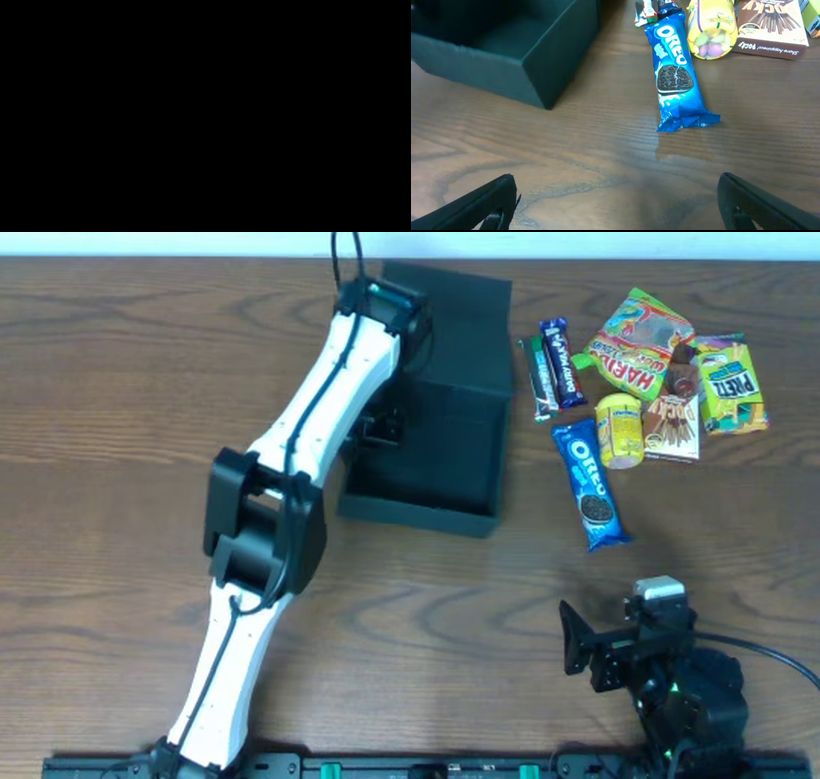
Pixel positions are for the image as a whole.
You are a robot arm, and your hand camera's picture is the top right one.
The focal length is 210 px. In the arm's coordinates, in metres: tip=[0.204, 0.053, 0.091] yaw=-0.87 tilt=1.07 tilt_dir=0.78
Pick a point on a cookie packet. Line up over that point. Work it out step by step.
Cookie packet: at (676, 76)
Where the gripper would land: (630, 224)
Error right in the picture: about 0.055 m
Error up in the picture: about 0.127 m
Picture right, in the arm's axes = (cos(yaw), sin(yaw)) = (cos(-0.87), sin(-0.87)) = (0.645, -0.764)
Picture up, in the arm's axes = (-sin(yaw), cos(yaw)) = (0.764, 0.645)
Move = error right * picture right + error up * picture up = 0.055 * (0.645, -0.764) + 0.127 * (0.764, 0.645) = (0.133, 0.040) m
Target = tip + move = (0.204, 0.053) + (0.133, 0.040) = (0.337, 0.093) m
Length of the move = sqrt(0.133^2 + 0.040^2) = 0.139 m
Lined up before the move (within 0.02 m)? 0.139 >= 0.02, so no
